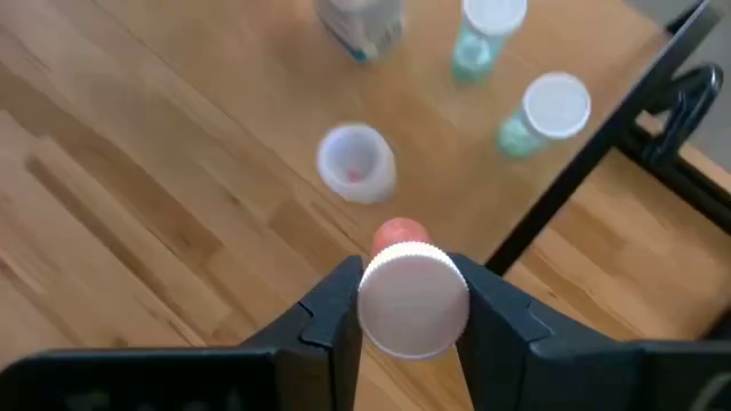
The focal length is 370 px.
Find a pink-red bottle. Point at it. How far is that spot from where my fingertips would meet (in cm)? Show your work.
Where the fingertips would meet: pixel (408, 270), depth ~ 10.9 cm
Pink-red bottle: pixel (410, 291), depth ~ 8.4 cm
Ahead = object depth - fingertip depth = 8.4 - 10.9 = -2.5 cm
Right of the fingertips ~ -0.2 cm
Down from the fingertips ~ 0.1 cm
Straight-line distance = sqrt(ahead**2 + right**2 + down**2) = sqrt((-2.5)**2 + (-0.2)**2 + 0.1**2) = 2.5 cm
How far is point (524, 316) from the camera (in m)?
0.068
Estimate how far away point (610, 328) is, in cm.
34.6
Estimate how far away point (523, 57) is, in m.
0.212
